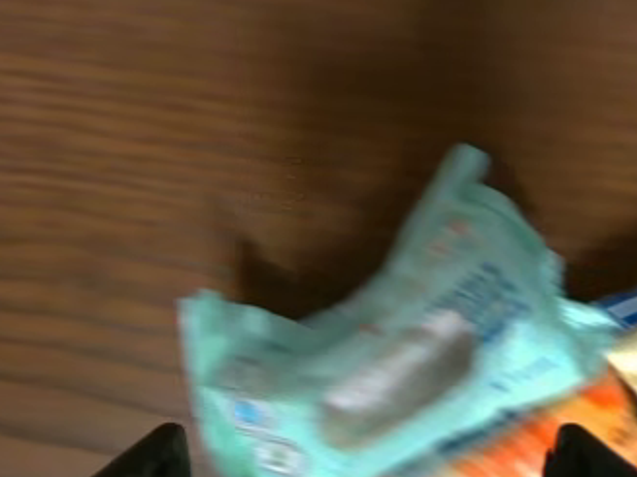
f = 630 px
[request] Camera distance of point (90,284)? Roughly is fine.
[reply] about 8 inches
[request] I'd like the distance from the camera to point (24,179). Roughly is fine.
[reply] about 8 inches
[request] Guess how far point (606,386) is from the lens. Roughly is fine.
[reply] about 7 inches
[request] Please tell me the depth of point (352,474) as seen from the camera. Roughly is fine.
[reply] about 7 inches
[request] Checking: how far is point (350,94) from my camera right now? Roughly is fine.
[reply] about 8 inches
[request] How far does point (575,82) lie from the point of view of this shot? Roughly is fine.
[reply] about 8 inches
